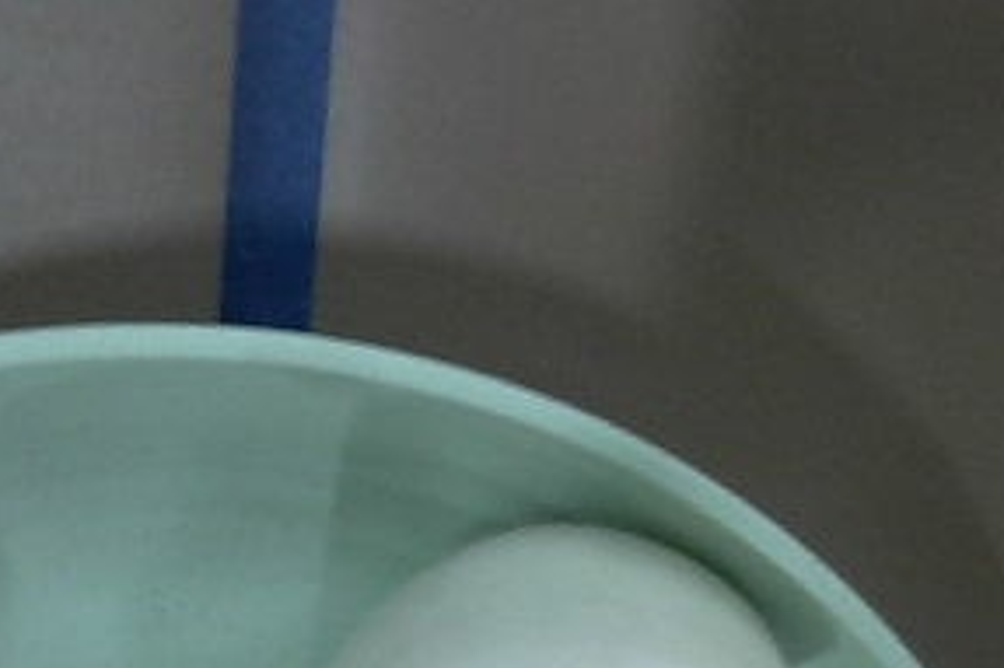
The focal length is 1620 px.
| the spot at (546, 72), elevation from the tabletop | 0.000 meters |
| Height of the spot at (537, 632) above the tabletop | 0.031 meters |
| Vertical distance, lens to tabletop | 0.176 meters |
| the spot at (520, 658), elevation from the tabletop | 0.033 meters |
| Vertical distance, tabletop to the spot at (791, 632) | 0.018 meters |
